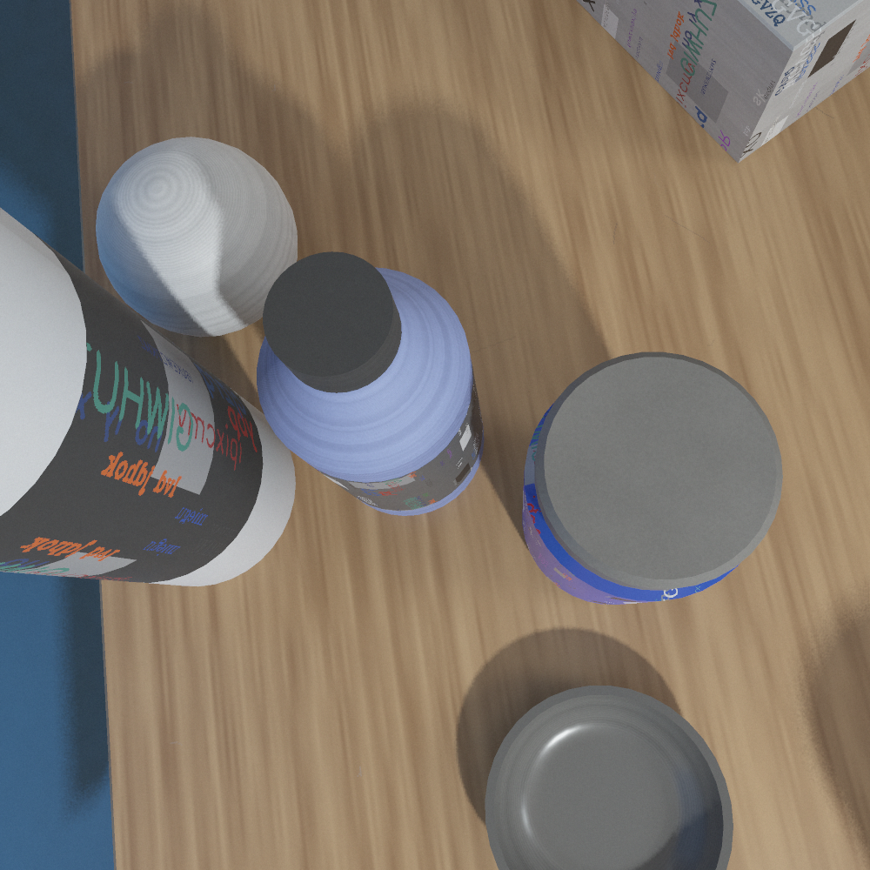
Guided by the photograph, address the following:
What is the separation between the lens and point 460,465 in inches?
9.94

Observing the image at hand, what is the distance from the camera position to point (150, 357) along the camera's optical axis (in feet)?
0.610

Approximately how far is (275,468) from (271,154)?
0.483 feet

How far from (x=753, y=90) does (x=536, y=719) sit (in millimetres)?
234

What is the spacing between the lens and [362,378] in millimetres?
176

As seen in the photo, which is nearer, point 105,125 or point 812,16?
point 812,16

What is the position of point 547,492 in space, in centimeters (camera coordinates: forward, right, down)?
(17.9, 2.6, 1.4)

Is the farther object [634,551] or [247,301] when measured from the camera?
[247,301]

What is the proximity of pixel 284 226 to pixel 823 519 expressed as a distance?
0.723 ft

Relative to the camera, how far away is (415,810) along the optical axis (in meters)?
0.268

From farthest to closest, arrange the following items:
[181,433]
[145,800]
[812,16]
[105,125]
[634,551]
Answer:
[105,125] → [145,800] → [812,16] → [181,433] → [634,551]

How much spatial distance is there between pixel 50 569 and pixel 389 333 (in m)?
0.104

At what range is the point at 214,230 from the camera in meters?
0.255

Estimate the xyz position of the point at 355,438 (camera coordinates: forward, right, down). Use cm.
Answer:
(19.5, -2.0, 0.1)

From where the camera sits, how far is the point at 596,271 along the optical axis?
306 millimetres

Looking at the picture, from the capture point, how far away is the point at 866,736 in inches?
10.18

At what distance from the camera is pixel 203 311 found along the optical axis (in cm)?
26.8

